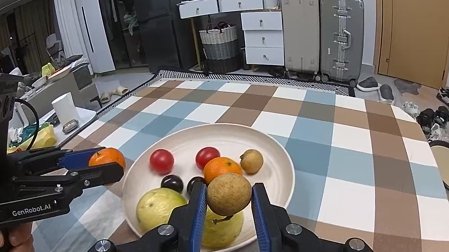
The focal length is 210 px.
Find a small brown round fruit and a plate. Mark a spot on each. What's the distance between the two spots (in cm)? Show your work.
Small brown round fruit: pixel (228, 193), depth ≈ 11.3 cm
Plate: pixel (232, 140), depth ≈ 32.1 cm
Gap in the image plane ≈ 2.7 cm
Depth gap = 32.1 - 11.3 = 20.8 cm
Straight-line distance = √(gap in the image plane² + depth gap²) = √(2.7² + 20.8²) = 21.0 cm
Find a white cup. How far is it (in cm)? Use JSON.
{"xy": [64, 108], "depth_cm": 66.2}
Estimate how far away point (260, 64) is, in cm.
196.3
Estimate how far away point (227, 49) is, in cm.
193.1
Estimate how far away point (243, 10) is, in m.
1.64
